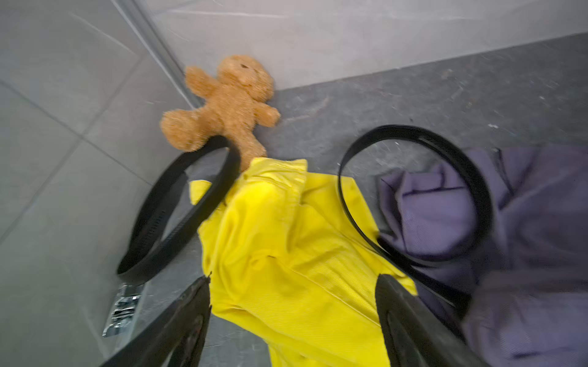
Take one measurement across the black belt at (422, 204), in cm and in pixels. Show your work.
Real span ≈ 21.1 cm
Opposite edges: (385, 258), (461, 151)
Span in pixels = sqrt((461 - 385)^2 + (258 - 151)^2) = 131 px
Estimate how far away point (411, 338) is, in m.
0.067
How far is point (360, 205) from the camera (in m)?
0.349
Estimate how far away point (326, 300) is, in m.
0.228
